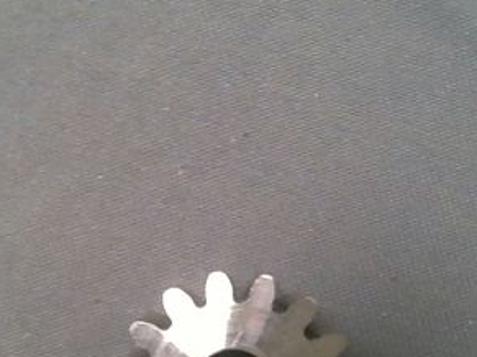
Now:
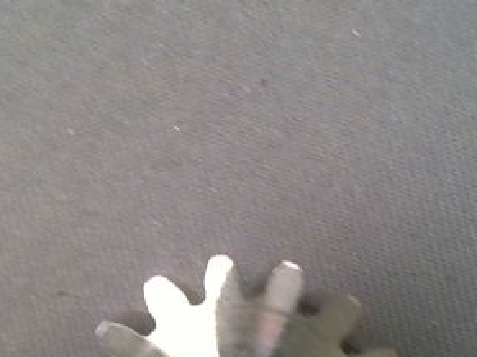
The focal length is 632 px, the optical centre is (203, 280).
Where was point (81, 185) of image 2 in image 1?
[109, 218]
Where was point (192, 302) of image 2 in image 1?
[198, 305]
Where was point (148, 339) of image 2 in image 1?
[166, 334]
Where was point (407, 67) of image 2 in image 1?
[356, 120]
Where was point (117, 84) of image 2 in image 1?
[134, 139]
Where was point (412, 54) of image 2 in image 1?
[359, 110]
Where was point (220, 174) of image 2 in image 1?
[216, 206]
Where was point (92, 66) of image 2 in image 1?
[115, 126]
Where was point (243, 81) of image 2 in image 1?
[231, 134]
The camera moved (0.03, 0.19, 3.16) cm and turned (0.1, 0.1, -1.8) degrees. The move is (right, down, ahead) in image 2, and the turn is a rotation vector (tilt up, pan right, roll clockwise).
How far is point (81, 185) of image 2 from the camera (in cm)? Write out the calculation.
In image 1: (109, 218)
Lens distortion: small
Without the rotation = (109, 218) rotated by (-0.1, -0.1, 1.8) degrees = (110, 216)
Disparity in y = 216 - 185 = 31 px
Pixels from centre = 216 - 280 = -64 px
Depth = (focal length * move down - pixels from centre * move ahead) / disparity = (632 * 0.19 - (-64) * 3.16) / 31 = (120.08 - (-202.24)) / 31 = 322.32 / 31 = 10.4 cm
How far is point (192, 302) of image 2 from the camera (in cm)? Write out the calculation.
In image 1: (198, 305)
Lens distortion: small
Without the rotation = (198, 305) rotated by (-0.1, -0.1, 1.8) degrees = (196, 306)
Disparity in x = 196 - 192 = 4 px, too small to triangulate
Depth by eye: about 10.0 cm
